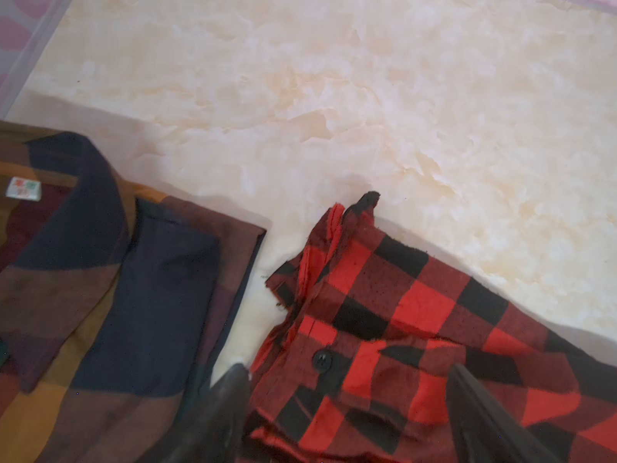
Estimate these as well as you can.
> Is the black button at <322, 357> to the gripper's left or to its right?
Left.
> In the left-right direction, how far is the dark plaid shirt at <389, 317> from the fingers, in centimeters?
Right by 3.6 centimeters.
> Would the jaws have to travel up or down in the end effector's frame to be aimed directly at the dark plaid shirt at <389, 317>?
Down.
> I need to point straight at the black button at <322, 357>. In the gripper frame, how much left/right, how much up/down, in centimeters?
Left by 1.4 centimeters and down by 6.8 centimeters.
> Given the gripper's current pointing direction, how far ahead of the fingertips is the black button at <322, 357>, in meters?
Approx. 0.065 meters.
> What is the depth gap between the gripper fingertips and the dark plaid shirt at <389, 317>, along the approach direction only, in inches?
Approx. 3.5 inches.
